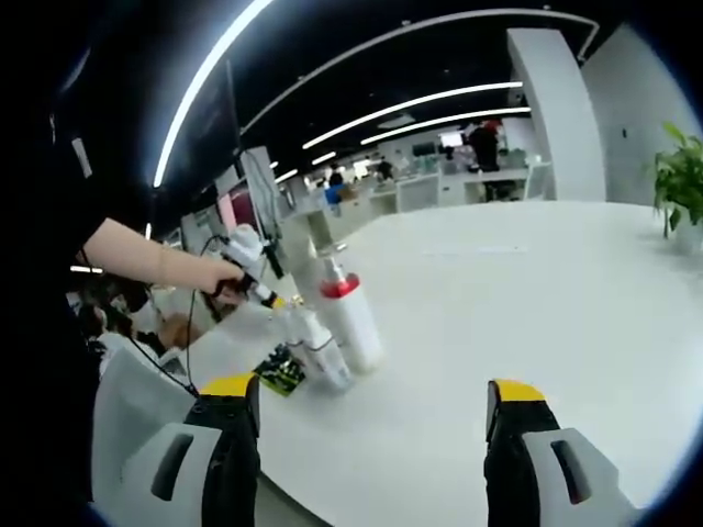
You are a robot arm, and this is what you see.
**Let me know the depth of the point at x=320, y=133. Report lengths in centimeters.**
around 454.0 cm

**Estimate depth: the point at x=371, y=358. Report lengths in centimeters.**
around 27.5 cm

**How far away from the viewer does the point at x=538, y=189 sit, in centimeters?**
around 143.9 cm

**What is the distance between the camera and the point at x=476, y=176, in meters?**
around 2.374 m

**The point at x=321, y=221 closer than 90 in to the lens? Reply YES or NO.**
NO

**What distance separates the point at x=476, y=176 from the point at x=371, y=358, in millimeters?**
around 2781 mm

